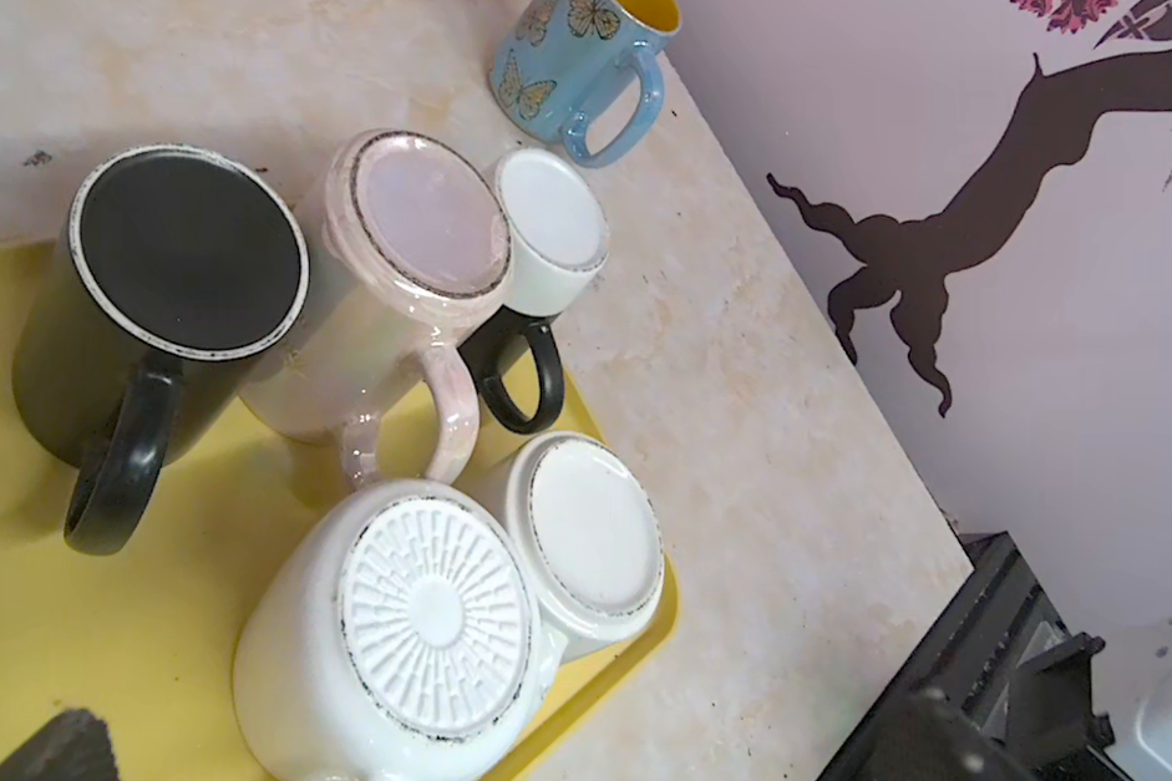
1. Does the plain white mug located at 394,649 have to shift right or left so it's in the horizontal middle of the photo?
right
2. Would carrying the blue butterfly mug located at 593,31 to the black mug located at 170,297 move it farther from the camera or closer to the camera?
closer
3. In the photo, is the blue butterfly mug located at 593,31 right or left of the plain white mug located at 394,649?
right
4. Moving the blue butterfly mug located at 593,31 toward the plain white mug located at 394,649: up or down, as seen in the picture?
down
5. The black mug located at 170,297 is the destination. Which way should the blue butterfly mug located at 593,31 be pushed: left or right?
left
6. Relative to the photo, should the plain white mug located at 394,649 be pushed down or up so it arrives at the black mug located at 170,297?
up
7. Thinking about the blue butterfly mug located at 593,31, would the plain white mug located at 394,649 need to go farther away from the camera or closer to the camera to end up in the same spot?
farther
